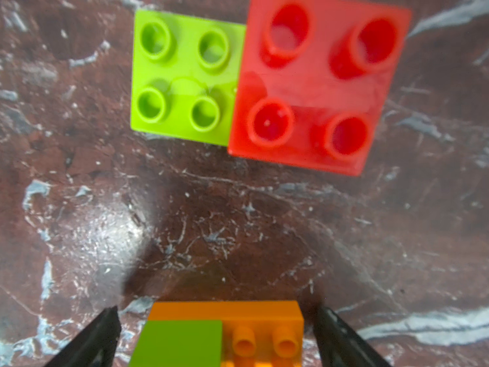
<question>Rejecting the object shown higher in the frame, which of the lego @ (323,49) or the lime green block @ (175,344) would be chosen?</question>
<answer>the lime green block</answer>
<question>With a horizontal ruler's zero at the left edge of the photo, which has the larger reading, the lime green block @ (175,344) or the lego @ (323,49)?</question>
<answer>the lego</answer>
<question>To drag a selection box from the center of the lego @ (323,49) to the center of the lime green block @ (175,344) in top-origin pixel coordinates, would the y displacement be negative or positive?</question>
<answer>positive</answer>
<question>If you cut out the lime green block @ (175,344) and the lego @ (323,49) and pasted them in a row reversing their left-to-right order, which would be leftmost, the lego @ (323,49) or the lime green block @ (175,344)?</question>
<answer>the lego</answer>
